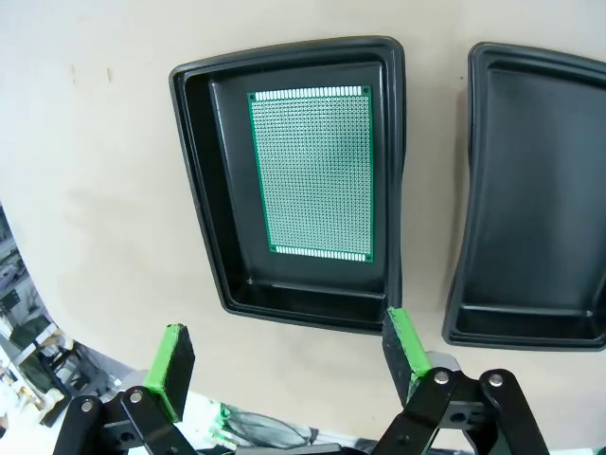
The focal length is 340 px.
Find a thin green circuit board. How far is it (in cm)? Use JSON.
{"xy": [312, 133], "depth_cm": 21.0}
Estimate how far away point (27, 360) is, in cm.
170.8
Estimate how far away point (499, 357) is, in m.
0.243
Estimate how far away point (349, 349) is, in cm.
28.9
